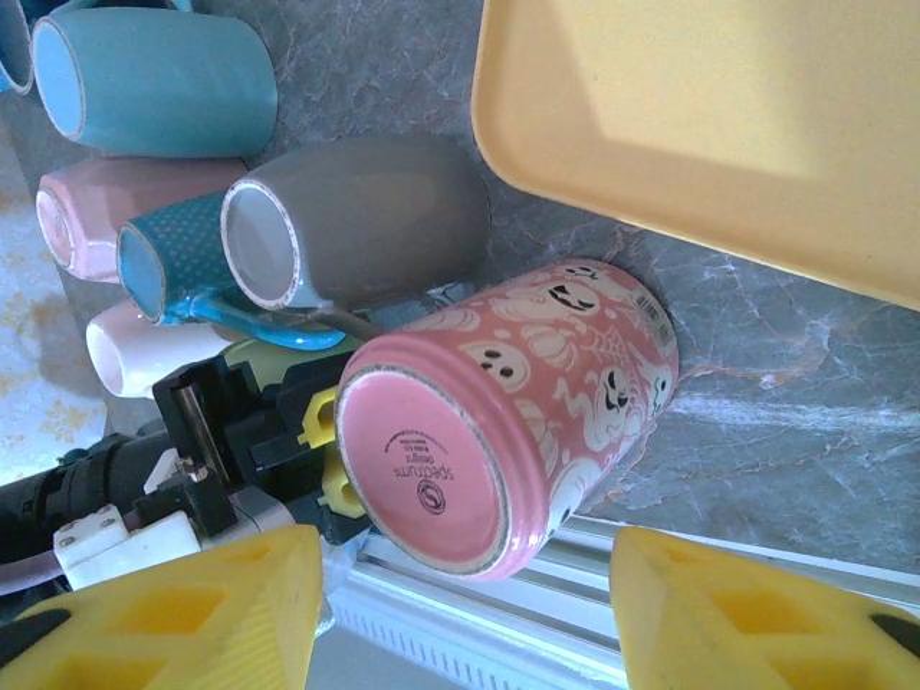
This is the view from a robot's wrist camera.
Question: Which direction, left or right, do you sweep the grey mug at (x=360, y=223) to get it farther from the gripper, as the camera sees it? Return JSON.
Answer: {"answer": "left"}

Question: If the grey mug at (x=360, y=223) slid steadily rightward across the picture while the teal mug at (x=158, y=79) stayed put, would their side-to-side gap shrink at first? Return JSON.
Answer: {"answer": "no"}

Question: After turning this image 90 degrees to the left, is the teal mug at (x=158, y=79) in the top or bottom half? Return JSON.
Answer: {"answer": "bottom"}

